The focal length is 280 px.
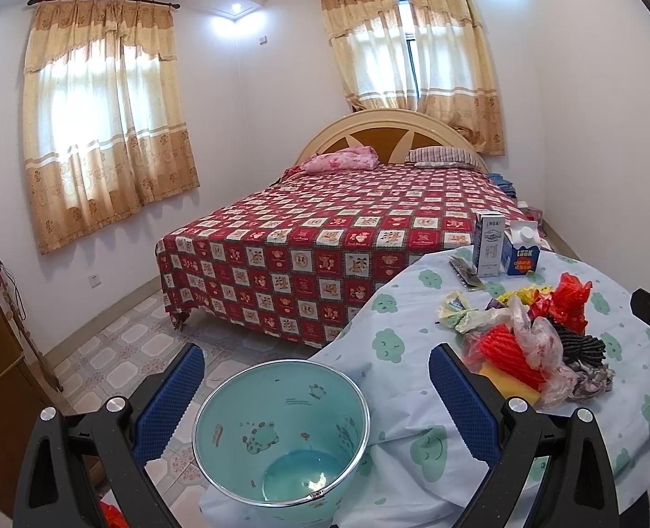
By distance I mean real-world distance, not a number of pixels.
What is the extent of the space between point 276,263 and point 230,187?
2.156m

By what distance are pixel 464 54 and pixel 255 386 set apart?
2.922m

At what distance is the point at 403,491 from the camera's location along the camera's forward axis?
0.213m

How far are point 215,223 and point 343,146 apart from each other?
1.856 metres

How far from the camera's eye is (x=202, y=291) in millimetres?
1278

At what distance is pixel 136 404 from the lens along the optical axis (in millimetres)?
66

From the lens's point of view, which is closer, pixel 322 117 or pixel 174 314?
pixel 174 314

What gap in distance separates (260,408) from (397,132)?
2632mm

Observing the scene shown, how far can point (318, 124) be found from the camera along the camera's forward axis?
8.875ft

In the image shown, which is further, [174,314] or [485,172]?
[485,172]

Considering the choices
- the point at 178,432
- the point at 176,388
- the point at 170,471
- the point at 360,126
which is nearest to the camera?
the point at 176,388

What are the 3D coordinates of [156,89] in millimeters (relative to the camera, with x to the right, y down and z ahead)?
(-1426, -1511, 1739)

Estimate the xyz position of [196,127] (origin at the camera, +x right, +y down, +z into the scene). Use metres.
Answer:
(-1.223, -1.322, 2.273)

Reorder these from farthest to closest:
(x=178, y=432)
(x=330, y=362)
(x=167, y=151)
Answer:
(x=167, y=151) > (x=178, y=432) > (x=330, y=362)

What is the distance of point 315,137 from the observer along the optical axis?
2751 mm

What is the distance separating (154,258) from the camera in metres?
2.054

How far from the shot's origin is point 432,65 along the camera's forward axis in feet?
6.606

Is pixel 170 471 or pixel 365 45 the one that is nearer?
pixel 170 471

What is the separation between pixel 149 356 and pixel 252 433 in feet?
4.203

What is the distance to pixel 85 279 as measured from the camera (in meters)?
1.462

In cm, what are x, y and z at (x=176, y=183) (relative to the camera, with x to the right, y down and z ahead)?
(-128.7, -70.2, 212.9)

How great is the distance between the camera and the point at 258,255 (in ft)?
3.333

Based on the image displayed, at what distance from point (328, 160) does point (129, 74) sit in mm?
1927
